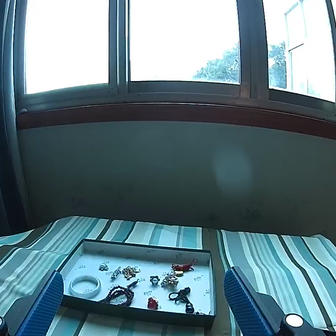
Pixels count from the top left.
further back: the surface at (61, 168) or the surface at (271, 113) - the surface at (61, 168)
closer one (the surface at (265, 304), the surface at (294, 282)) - the surface at (265, 304)
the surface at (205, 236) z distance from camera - 71.4cm
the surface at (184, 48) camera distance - 100.5cm
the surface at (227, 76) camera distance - 102.2cm
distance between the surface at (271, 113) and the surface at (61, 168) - 91.8cm
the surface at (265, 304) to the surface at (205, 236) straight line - 65.2cm
